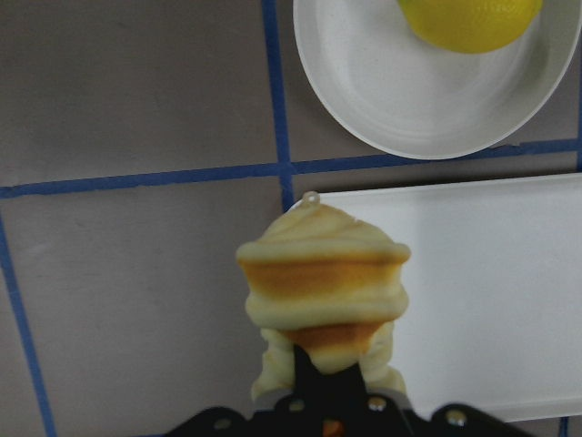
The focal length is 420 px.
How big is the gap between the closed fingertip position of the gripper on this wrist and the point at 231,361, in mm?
237

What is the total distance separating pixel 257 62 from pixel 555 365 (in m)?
0.369

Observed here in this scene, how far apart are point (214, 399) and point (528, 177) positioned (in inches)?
13.11

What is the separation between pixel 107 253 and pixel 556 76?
36.9 centimetres

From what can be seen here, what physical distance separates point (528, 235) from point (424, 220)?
9.0 centimetres

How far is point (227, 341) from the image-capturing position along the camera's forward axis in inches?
14.59

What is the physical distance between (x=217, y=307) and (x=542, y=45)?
0.326 metres

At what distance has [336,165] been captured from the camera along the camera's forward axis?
33.6 cm

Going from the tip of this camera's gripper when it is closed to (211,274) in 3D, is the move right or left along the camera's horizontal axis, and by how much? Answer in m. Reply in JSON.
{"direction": "left", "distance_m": 0.083}

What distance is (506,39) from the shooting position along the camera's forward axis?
0.879 ft

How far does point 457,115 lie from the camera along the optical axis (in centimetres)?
32.3

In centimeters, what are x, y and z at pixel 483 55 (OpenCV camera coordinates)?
(14.0, -12.0, 31.3)

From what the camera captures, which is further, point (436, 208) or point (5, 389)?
point (5, 389)

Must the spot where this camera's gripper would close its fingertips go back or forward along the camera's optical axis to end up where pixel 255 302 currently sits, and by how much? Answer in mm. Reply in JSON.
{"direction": "back", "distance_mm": 23}

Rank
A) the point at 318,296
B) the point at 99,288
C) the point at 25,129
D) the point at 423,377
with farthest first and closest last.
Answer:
1. the point at 423,377
2. the point at 99,288
3. the point at 25,129
4. the point at 318,296

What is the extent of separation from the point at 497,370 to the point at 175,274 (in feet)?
0.983

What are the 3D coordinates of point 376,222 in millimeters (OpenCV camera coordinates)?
(66, 6, 346)

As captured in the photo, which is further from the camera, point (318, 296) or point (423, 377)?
point (423, 377)

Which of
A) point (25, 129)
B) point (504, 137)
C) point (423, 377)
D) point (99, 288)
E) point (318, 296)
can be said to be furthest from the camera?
point (423, 377)

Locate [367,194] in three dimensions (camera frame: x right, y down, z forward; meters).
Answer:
(0.056, -0.017, 0.331)

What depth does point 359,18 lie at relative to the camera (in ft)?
1.006

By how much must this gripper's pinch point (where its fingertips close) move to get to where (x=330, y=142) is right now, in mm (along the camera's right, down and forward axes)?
(16, -118, 172)

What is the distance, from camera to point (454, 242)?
13.81 inches

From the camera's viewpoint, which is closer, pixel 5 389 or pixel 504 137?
pixel 504 137

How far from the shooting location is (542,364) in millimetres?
378

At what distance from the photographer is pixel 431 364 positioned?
1.236 ft

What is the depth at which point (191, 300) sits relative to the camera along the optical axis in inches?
14.21
